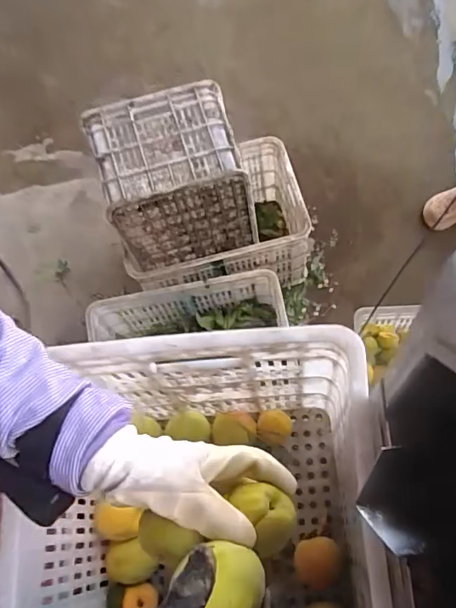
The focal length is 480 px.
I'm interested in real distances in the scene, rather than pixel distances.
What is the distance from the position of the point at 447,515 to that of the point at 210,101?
47.89 inches

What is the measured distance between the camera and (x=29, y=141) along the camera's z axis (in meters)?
2.178

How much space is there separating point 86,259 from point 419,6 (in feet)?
5.877

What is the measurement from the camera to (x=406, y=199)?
2.004m

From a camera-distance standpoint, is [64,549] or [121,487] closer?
[121,487]

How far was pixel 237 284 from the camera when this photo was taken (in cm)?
142.2

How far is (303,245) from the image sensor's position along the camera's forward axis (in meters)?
1.499

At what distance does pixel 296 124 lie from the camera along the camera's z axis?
2078 millimetres

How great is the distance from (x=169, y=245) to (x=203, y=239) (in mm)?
95

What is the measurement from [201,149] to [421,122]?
1.180 m

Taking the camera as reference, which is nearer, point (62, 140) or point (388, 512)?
point (388, 512)

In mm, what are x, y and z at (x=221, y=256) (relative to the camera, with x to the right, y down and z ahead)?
(-4, -121, 1447)

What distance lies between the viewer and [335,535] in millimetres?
615

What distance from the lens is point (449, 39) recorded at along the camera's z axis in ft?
7.019

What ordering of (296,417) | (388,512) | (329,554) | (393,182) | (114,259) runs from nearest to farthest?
(388,512)
(329,554)
(296,417)
(114,259)
(393,182)

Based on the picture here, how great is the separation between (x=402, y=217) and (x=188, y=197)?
0.888 metres

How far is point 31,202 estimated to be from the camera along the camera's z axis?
1.988 m

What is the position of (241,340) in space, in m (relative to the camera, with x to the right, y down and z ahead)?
(0.018, 0.042, 0.496)

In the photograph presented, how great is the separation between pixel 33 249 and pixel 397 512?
5.841ft

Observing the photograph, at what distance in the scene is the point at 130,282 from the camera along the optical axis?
1822 millimetres

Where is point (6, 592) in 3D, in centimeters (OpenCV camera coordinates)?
(-20.3, 26.9, 43.4)

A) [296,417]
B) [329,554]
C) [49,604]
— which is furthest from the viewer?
[296,417]

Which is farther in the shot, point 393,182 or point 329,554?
point 393,182
